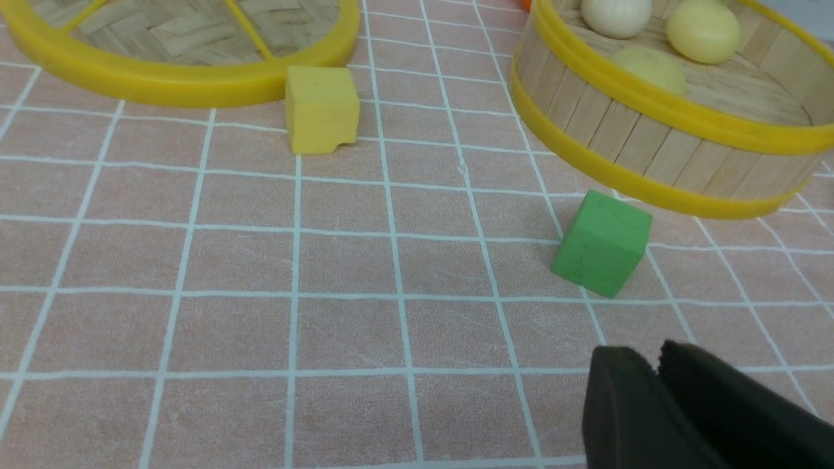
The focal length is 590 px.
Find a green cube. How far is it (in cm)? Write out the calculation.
Location: (601, 253)
Endpoints: (584, 287), (624, 202)
Size in the image = √((624 - 584)² + (287 - 202)²) = 94 px
True size ≈ 5.0 cm
Depth = focal length · true size / size in the image = 590 · 5.0 / 94 = 31.4 cm
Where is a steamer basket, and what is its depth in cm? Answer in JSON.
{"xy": [711, 154], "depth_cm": 35.3}
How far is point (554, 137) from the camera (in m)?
0.399
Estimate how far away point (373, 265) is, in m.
0.304
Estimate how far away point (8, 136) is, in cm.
30.2
